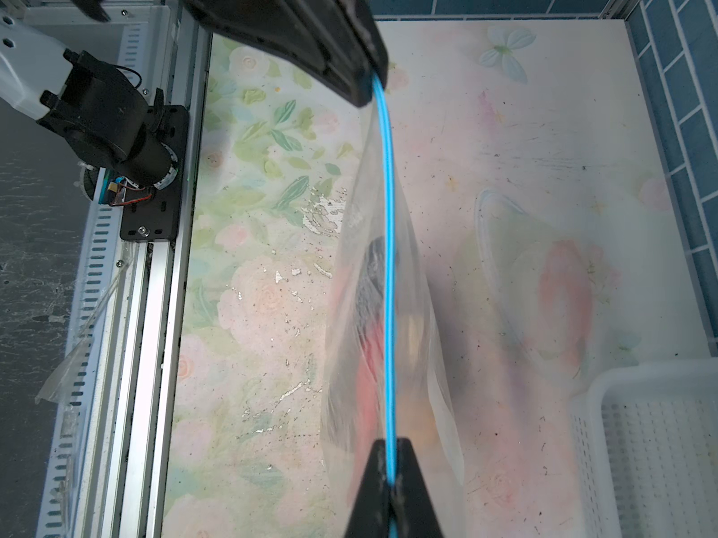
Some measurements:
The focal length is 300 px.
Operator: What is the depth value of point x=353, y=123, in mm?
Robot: Approximately 479 mm
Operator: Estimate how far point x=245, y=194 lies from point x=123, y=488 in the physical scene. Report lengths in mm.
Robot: Approximately 372 mm
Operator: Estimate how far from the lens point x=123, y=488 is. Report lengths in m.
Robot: Approximately 0.380 m
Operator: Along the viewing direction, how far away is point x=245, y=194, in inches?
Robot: Approximately 18.1 in
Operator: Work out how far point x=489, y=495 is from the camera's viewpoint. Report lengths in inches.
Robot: Approximately 13.4 in
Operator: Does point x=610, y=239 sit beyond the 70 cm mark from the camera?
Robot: No
